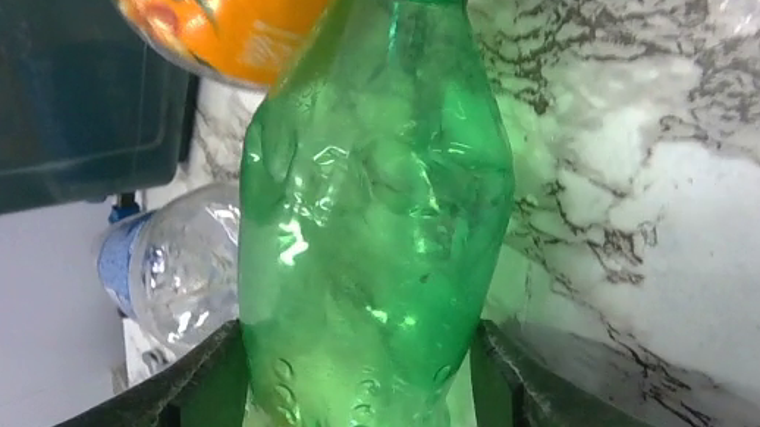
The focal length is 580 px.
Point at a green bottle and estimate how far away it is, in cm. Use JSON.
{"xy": [377, 159], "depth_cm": 10.5}
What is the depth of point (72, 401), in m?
0.585
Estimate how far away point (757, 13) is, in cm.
9.2
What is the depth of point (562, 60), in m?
0.121
